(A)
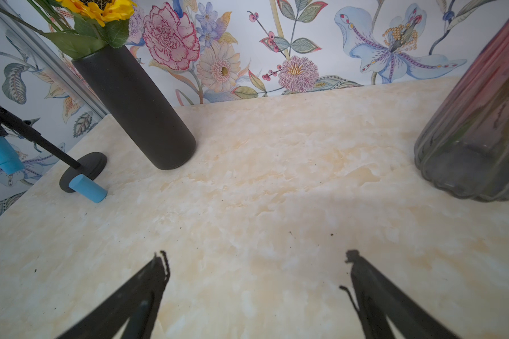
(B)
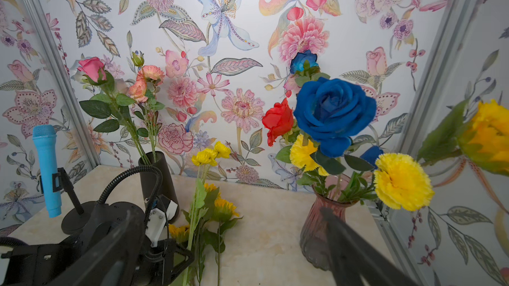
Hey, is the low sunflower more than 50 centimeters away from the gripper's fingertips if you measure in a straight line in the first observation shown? No
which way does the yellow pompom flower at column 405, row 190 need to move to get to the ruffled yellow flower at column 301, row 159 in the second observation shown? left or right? Left
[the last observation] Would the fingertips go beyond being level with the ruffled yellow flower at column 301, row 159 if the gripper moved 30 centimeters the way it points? Yes
